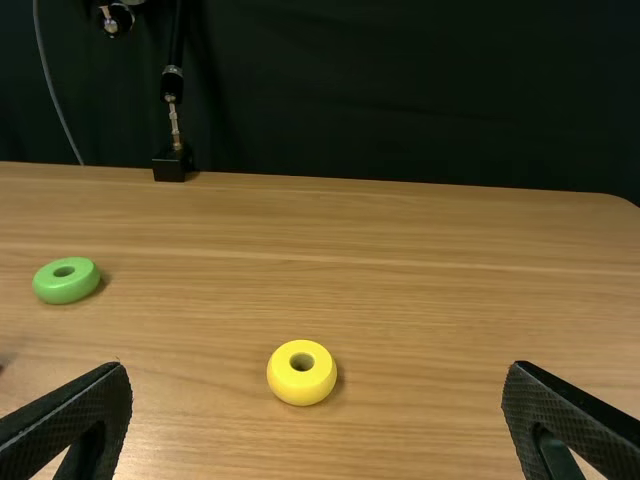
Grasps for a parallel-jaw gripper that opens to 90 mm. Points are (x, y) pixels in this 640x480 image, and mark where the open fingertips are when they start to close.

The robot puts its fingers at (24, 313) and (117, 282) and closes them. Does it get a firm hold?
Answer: No

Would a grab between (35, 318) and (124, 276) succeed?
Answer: No

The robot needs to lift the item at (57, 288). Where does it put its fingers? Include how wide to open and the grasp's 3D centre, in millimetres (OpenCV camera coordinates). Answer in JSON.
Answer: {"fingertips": [[21, 300], [112, 272]], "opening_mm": 75, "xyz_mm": [-226, 41, 356]}

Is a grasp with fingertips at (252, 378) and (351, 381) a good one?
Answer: Yes

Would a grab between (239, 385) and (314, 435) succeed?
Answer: No

